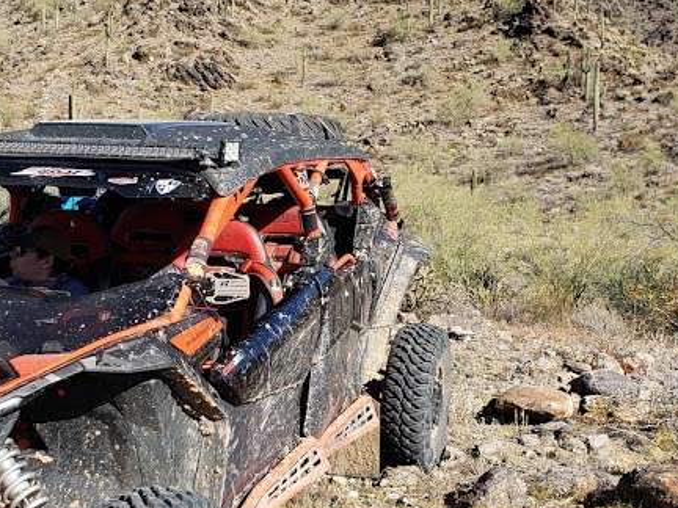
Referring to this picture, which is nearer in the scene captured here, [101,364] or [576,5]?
[101,364]

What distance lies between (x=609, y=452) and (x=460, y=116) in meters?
25.0

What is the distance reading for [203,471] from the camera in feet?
12.8

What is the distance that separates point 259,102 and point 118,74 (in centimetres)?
521

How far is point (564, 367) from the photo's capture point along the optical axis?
28.1ft

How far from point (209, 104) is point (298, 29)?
29.2 ft

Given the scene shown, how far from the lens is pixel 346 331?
5.41m

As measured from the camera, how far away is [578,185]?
851 inches

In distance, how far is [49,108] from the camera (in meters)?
32.6

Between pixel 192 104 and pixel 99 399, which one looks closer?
pixel 99 399

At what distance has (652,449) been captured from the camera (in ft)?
21.9

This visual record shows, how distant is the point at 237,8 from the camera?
4237 centimetres

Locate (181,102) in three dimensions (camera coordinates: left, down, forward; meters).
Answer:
(5.14, -4.89, 34.75)

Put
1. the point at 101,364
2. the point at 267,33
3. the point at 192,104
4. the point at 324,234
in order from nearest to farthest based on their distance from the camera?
the point at 101,364
the point at 324,234
the point at 192,104
the point at 267,33

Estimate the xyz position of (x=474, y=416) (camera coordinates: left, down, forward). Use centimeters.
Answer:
(-94, 114, 742)

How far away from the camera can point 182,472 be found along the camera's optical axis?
3.83 meters

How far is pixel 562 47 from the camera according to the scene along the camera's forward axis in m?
35.2

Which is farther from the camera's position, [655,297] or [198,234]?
[655,297]

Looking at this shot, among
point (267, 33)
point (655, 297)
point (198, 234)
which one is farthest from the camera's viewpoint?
point (267, 33)

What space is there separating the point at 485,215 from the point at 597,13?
3136cm

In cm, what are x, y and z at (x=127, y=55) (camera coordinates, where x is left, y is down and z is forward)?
(743, -694, 3761)

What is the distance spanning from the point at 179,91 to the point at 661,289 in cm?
2699

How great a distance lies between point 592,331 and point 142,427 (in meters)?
6.88
